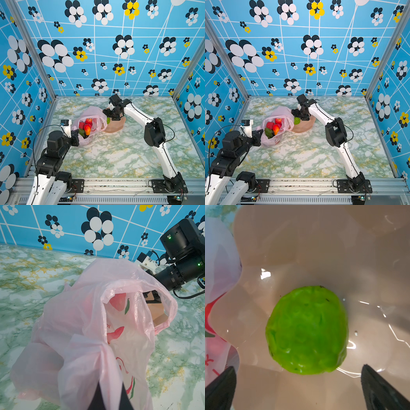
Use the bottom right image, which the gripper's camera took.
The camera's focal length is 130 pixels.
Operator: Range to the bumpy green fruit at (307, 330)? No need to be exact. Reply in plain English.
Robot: Looks like 3 inches.
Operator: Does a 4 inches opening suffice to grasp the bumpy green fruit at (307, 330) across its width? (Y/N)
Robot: Y
